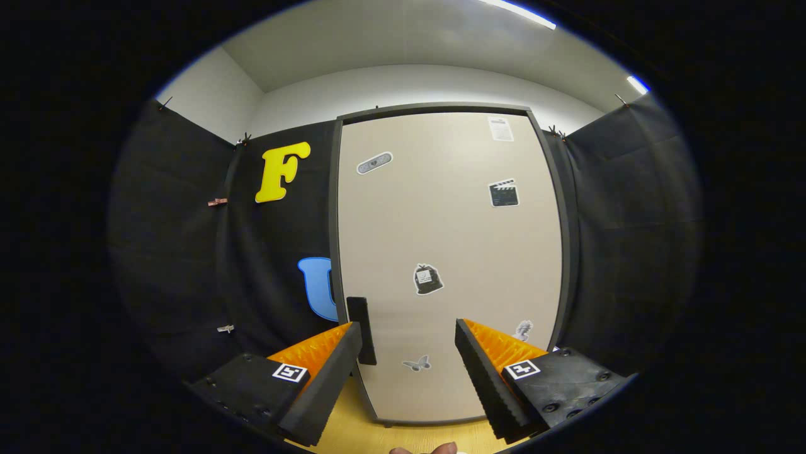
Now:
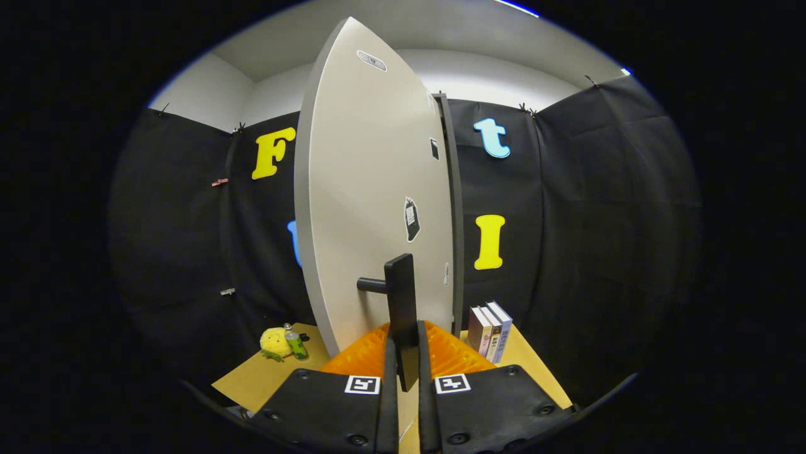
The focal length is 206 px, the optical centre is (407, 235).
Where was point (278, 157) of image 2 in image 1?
[288, 178]
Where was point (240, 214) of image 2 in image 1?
[241, 241]
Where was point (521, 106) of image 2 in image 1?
[551, 129]
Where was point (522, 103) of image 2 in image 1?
[552, 126]
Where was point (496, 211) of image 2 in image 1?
hidden
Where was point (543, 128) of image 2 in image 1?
[575, 152]
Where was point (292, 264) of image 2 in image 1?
[302, 306]
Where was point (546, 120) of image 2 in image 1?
[578, 144]
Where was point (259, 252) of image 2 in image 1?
[262, 289]
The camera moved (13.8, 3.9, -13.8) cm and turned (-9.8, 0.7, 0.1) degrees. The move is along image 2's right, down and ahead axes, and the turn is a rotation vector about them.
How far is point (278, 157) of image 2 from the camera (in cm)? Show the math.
Same point in image 1: (288, 178)
Lens distortion: too large to triangulate
Depth ≈ 85.6 cm
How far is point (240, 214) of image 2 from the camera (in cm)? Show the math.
Same point in image 1: (241, 241)
Lens distortion: too large to triangulate
Depth ≈ 81.3 cm
